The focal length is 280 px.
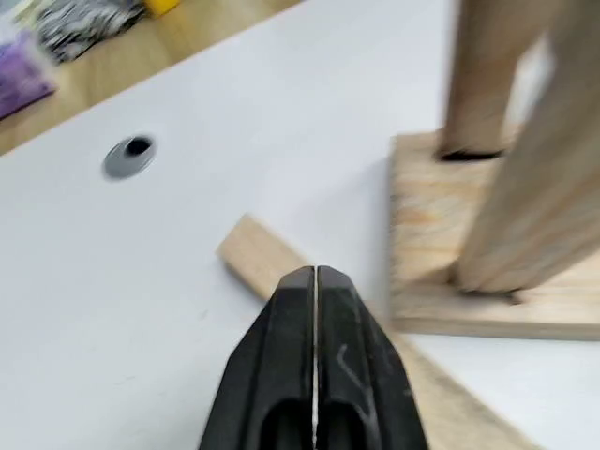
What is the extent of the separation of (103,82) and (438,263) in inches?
17.85

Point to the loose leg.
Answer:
(258, 258)

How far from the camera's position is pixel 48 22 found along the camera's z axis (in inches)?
16.37

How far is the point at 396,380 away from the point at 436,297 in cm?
9.0

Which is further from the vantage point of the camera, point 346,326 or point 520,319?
point 520,319

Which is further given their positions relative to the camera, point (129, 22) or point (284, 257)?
point (129, 22)

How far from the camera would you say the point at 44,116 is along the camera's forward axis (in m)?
0.36

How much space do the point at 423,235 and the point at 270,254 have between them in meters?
0.09

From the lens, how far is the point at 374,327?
2.60 inches

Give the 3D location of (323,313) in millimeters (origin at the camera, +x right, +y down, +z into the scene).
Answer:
(4, 16, 68)

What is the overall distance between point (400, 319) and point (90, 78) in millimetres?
488

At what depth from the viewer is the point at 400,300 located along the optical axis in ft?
0.46

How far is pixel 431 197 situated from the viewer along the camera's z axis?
0.531 ft

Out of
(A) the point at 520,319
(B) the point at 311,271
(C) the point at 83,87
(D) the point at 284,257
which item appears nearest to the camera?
(B) the point at 311,271

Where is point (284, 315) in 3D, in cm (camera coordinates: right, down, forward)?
(-0.6, 1.7, 6.8)

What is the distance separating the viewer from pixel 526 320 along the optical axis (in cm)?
12.8

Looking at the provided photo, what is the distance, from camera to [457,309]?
133 mm

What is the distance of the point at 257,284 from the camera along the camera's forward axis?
17.2 centimetres
